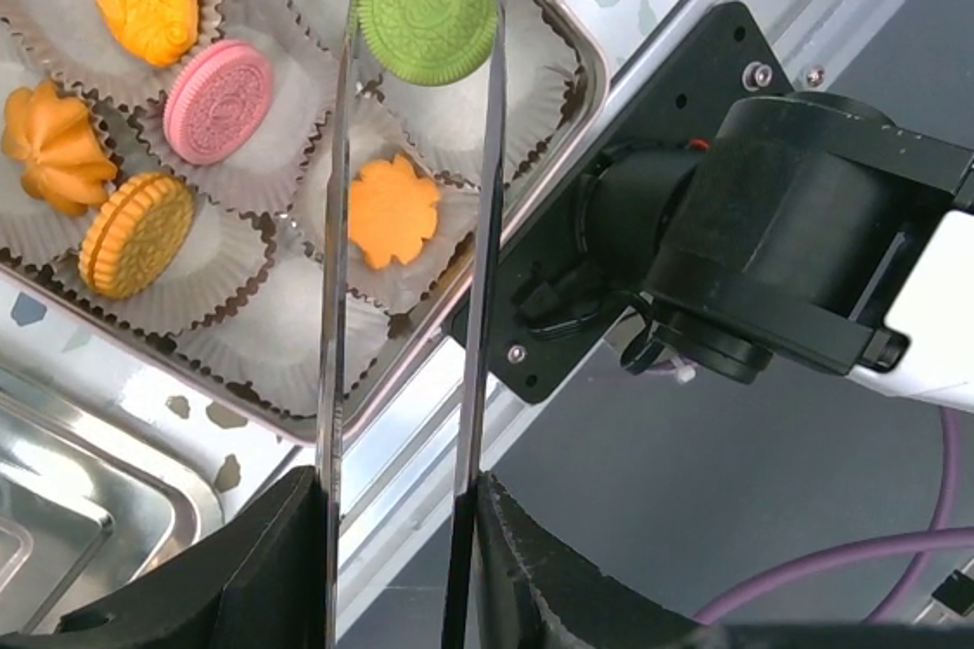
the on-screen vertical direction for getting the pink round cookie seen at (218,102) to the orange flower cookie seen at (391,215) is down
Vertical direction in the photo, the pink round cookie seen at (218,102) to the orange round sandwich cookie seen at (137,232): down.
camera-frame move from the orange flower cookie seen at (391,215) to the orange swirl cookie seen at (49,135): 104 millimeters to the left, 12 millimeters up and 60 millimeters back
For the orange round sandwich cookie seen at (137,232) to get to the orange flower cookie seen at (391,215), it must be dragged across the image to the right.
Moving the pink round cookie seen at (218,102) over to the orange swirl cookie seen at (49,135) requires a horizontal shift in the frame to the left.
